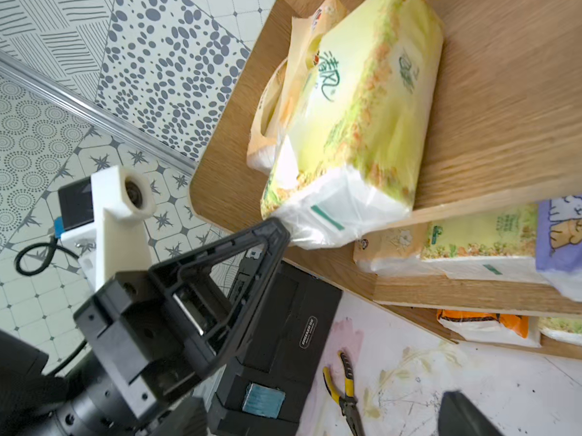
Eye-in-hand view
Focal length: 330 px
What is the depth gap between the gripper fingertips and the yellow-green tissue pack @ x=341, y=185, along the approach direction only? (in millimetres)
approximately 83 mm
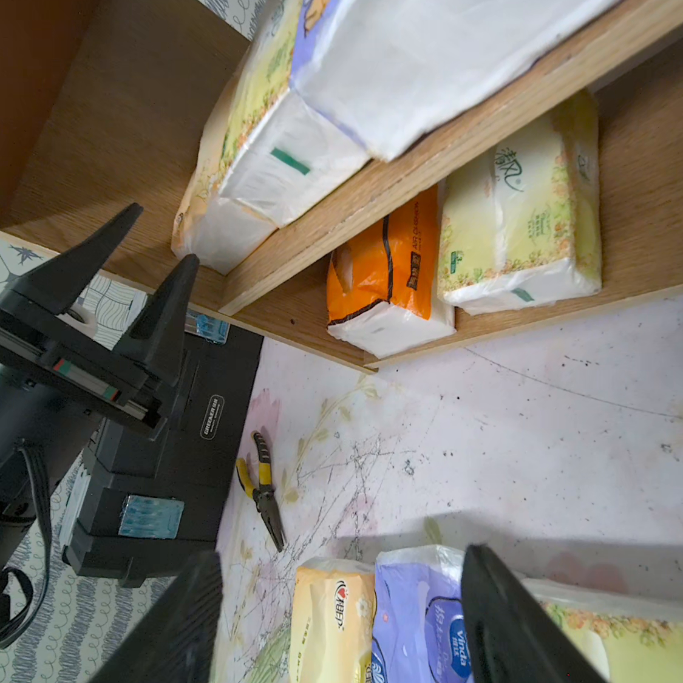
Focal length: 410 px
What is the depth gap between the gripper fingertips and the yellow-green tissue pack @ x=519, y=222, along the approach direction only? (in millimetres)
approximately 185 mm
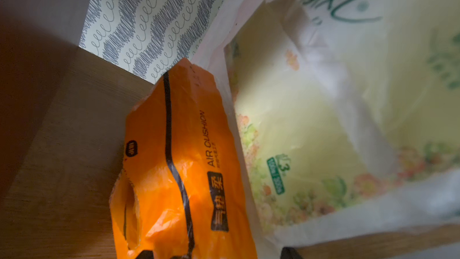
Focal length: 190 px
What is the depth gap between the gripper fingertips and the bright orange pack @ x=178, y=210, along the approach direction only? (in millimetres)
approximately 13 mm
